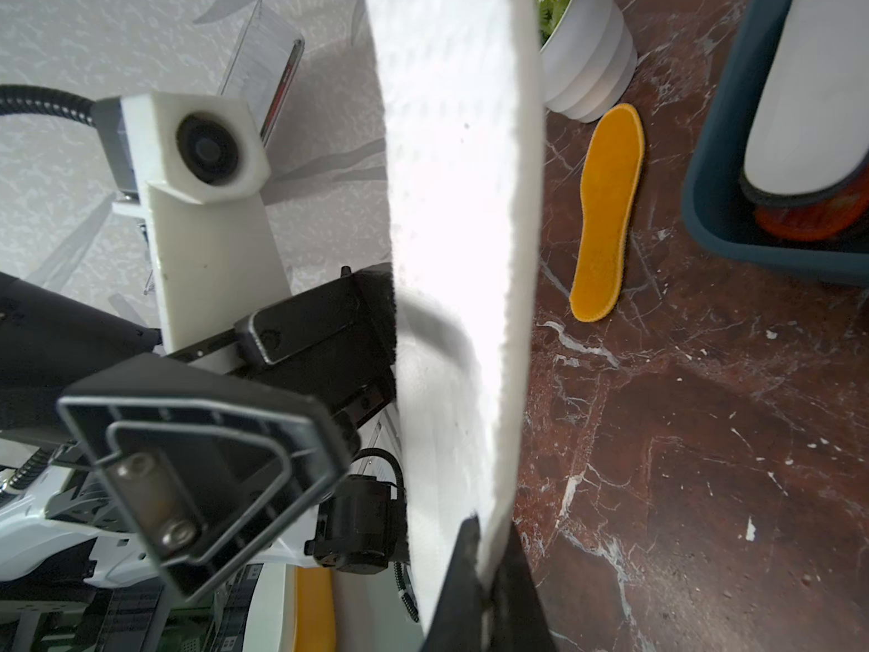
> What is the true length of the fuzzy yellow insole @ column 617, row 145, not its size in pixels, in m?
~0.236 m
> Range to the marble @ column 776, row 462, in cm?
~22.2 cm
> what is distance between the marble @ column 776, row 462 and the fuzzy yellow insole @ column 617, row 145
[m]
~0.317 m
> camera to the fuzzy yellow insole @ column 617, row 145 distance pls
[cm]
~40.7 cm
